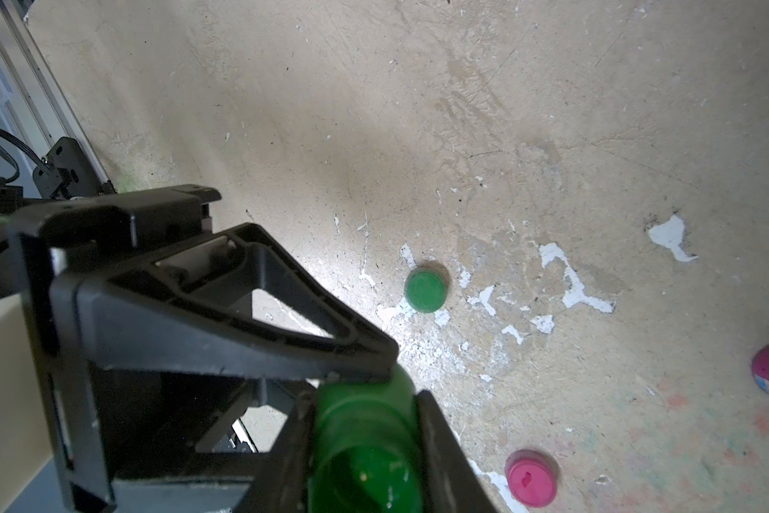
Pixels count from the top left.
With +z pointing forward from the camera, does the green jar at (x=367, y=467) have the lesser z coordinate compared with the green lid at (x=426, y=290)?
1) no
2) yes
2)

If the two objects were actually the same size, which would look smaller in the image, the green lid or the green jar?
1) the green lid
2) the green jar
1)

